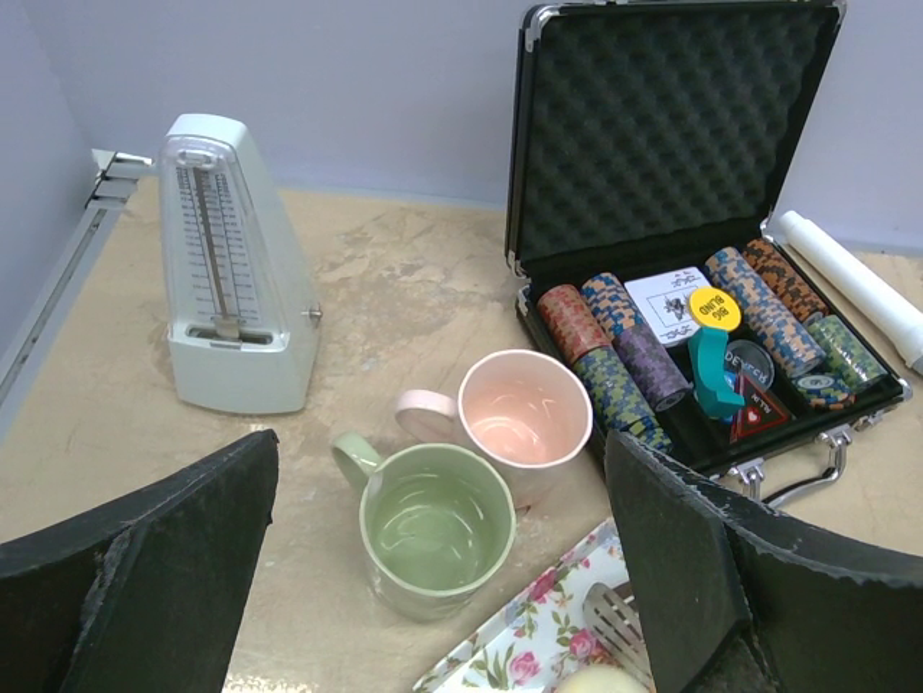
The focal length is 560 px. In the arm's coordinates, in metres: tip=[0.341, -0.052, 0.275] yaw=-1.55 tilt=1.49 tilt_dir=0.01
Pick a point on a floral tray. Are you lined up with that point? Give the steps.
Floral tray: at (534, 643)
Where the gripper would land if lowered vertically: (402, 636)
Error right in the picture ≈ 0.085 m
Error up in the picture ≈ -0.003 m
Picture right, in the arm's axes = (cos(yaw), sin(yaw)) = (cos(-1.55), sin(-1.55)) = (0.021, -1.000)
Picture up, in the arm's axes = (-sin(yaw), cos(yaw)) = (1.000, 0.021)
Move = error right * picture right + error up * picture up = 0.085 * (0.021, -1.000) + (-0.003) * (1.000, 0.021) = (-0.001, -0.085) m
New position = tip + move = (0.341, -0.052) + (-0.001, -0.085) = (0.340, -0.137) m
Distance to move = sqrt((-0.001)^2 + (-0.085)^2) = 0.085 m
Lined up (within 0.02 m)? 0.085 >= 0.02, so no
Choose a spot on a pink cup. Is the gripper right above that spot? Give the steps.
Pink cup: at (521, 410)
Where the gripper would land if lowered vertically: (402, 636)
Error right in the picture ≈ 0.080 m
Error up in the picture ≈ 0.151 m
Picture right, in the arm's axes = (cos(yaw), sin(yaw)) = (cos(-1.55), sin(-1.55)) = (0.021, -1.000)
Picture up, in the arm's axes = (-sin(yaw), cos(yaw)) = (1.000, 0.021)
Move = error right * picture right + error up * picture up = 0.080 * (0.021, -1.000) + 0.151 * (1.000, 0.021) = (0.153, -0.077) m
New position = tip + move = (0.341, -0.052) + (0.153, -0.077) = (0.494, -0.129) m
Distance to move = sqrt(0.153^2 + (-0.077)^2) = 0.171 m
Lined up (within 0.02 m)? 0.171 >= 0.02, so no
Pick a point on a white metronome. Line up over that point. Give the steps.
White metronome: at (245, 309)
Where the gripper would land if lowered vertically: (402, 636)
Error right in the picture ≈ -0.116 m
Error up in the picture ≈ 0.175 m
Picture right, in the arm's axes = (cos(yaw), sin(yaw)) = (cos(-1.55), sin(-1.55)) = (0.021, -1.000)
Picture up, in the arm's axes = (-sin(yaw), cos(yaw)) = (1.000, 0.021)
Move = error right * picture right + error up * picture up = -0.116 * (0.021, -1.000) + 0.175 * (1.000, 0.021) = (0.173, 0.120) m
New position = tip + move = (0.341, -0.052) + (0.173, 0.120) = (0.514, 0.068) m
Distance to move = sqrt(0.173^2 + 0.120^2) = 0.211 m
Lined up before the move (within 0.02 m)? 0.211 >= 0.02, so no
